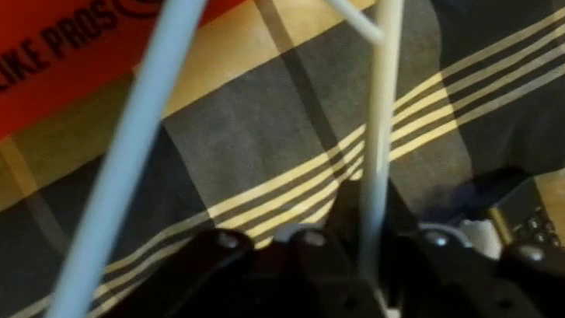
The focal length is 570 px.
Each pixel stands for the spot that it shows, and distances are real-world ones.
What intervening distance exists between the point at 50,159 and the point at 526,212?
0.896 ft

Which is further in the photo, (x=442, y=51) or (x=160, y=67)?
(x=442, y=51)

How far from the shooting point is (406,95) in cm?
33.0

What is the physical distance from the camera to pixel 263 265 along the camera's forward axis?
0.384 ft

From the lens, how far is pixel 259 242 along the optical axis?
1.090 ft

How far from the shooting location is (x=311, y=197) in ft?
1.080

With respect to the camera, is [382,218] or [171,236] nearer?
[382,218]

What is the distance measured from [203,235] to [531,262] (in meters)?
0.068

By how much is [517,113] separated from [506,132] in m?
0.013

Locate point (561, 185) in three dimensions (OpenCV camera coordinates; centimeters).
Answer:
(17.6, 1.7, 37.2)

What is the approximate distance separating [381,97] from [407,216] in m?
0.032

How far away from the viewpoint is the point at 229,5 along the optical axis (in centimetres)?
26.4

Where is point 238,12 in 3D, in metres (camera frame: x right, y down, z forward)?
(-0.023, -0.077, 0.300)

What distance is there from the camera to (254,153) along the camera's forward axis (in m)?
0.319

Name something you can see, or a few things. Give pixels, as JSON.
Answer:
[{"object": "white hanger", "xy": [156, 68]}]

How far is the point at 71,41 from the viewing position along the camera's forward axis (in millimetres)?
237

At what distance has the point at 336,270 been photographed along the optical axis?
11.1 cm

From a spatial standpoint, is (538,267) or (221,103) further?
(221,103)
